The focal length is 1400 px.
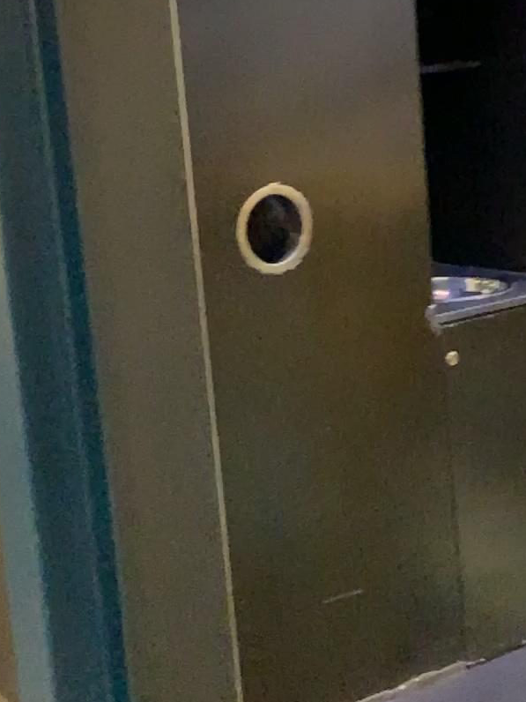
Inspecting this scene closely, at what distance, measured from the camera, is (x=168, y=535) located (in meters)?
2.61

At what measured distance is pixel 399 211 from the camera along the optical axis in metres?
3.06

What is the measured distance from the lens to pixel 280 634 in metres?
3.06

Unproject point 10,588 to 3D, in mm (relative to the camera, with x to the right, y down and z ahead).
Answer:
(-459, 429, 2572)

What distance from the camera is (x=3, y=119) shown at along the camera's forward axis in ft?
7.56

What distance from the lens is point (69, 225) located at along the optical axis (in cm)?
239

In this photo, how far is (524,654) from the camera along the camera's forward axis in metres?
3.38

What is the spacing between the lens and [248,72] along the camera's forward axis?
2.84 metres

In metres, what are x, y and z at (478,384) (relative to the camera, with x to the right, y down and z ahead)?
(0.50, 0.07, 3.30)

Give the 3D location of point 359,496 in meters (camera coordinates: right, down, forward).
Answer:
(0.21, 0.32, 3.14)

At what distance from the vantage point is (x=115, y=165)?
2.44 metres

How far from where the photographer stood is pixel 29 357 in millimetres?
2406
